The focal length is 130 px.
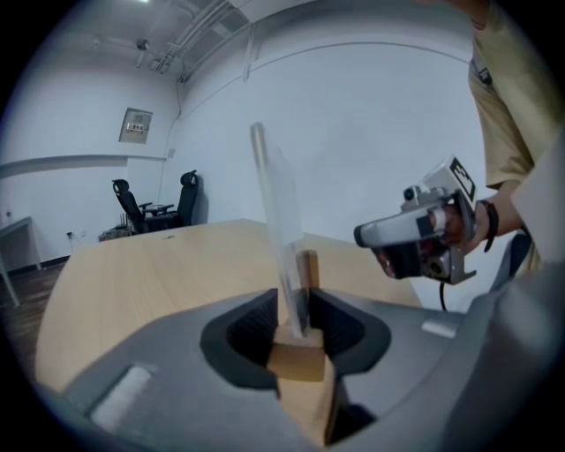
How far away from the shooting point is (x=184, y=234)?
52.6 cm

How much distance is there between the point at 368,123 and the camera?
53.0 centimetres

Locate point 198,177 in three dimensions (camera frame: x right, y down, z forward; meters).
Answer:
(-0.997, -0.524, 1.285)

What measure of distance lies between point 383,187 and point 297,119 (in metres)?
0.638

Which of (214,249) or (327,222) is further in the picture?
(327,222)

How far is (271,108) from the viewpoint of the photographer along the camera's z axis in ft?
2.525

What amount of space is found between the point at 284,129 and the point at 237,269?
2.802 feet

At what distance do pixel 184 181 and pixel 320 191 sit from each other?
1.423 metres

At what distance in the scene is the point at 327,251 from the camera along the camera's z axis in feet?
1.765

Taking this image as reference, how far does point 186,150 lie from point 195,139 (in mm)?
256

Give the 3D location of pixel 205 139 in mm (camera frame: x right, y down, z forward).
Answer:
(-890, -921, 1167)

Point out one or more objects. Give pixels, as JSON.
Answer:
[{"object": "clear upright panel", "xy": [275, 211]}]

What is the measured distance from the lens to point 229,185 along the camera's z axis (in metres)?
1.054

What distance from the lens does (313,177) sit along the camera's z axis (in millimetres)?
716

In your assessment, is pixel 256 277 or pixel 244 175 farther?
pixel 244 175

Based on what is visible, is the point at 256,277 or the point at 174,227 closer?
the point at 256,277

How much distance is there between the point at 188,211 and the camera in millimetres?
1128

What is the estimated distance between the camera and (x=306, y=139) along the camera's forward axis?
69.9 centimetres
